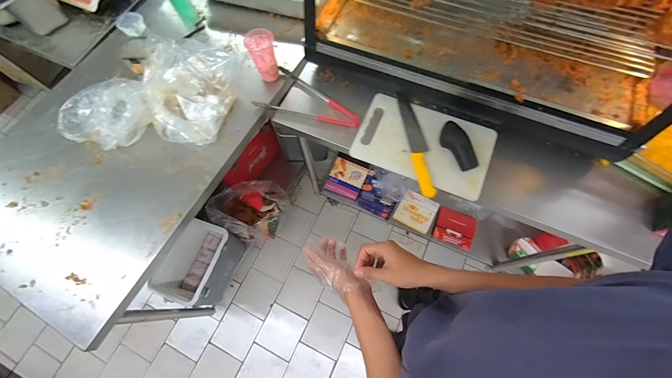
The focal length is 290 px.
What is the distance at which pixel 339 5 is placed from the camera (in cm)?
88.1

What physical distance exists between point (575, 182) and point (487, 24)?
48.0cm

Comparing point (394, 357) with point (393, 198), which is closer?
point (394, 357)

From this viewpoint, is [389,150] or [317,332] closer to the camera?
[389,150]

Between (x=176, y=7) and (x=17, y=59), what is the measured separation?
1.343 metres

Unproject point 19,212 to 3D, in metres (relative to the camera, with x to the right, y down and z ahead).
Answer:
(-0.926, 0.070, 0.844)

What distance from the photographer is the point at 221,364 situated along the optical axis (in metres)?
1.453

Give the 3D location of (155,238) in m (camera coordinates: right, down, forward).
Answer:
(-0.497, 0.137, 0.794)

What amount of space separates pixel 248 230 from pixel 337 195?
475 mm

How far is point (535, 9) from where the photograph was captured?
66.3 cm

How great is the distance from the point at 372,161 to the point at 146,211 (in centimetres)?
66.6

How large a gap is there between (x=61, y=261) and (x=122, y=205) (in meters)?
0.199

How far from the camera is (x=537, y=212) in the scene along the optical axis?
29.76 inches

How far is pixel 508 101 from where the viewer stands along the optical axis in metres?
0.718

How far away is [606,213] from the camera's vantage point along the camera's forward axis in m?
0.736

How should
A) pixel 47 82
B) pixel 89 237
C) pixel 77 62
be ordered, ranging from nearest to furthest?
pixel 89 237 → pixel 77 62 → pixel 47 82

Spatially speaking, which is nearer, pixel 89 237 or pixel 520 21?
pixel 520 21

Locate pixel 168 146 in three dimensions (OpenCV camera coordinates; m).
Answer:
(-0.527, -0.132, 0.904)

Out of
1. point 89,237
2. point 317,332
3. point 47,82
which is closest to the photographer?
point 89,237

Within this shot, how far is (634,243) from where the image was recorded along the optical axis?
2.304 feet

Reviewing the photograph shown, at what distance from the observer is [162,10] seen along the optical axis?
1164 millimetres

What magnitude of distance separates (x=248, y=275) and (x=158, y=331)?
53.8cm

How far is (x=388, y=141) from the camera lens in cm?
84.4
